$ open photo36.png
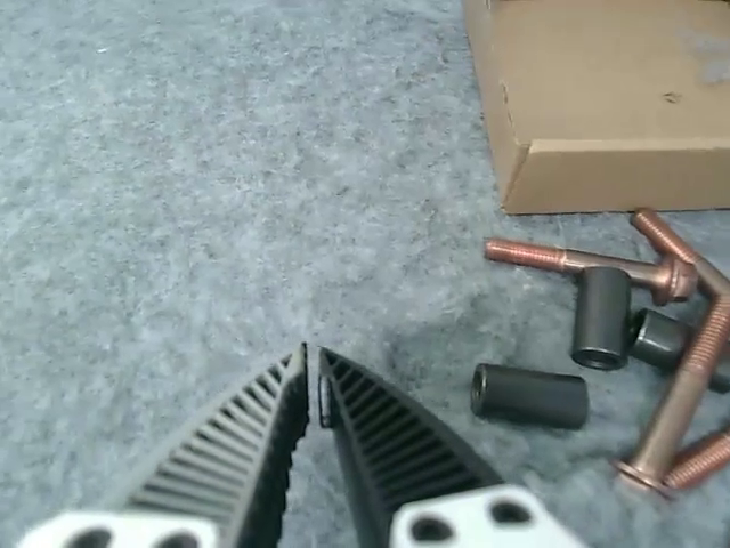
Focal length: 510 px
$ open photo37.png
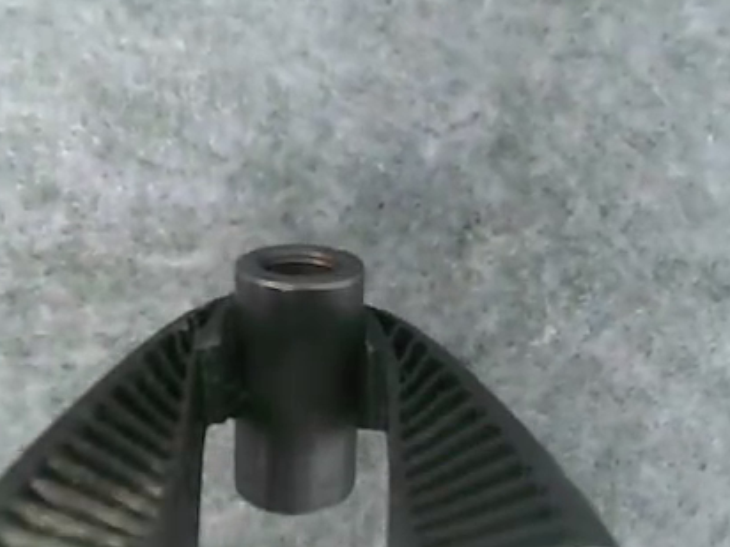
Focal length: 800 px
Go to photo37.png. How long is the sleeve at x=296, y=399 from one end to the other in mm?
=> Approximately 40 mm.
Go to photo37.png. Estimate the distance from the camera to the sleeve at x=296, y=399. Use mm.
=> Somewhere near 115 mm.
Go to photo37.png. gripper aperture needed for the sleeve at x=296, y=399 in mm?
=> About 19 mm.
